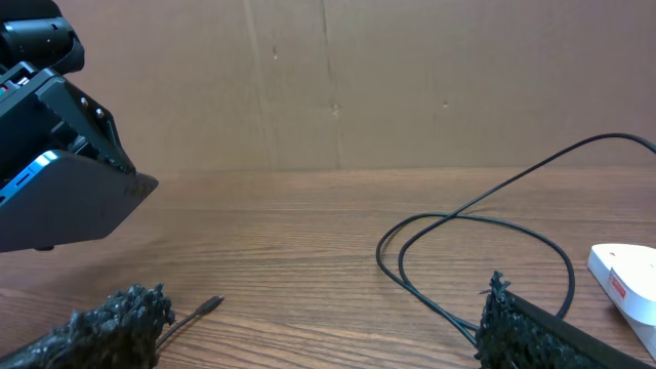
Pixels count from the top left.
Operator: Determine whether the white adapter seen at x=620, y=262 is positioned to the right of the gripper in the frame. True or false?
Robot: true
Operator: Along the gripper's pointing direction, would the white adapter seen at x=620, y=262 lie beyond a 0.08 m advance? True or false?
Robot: true
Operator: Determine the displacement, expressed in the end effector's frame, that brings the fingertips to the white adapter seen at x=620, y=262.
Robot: right 0.270 m, then down 0.121 m, then forward 0.175 m
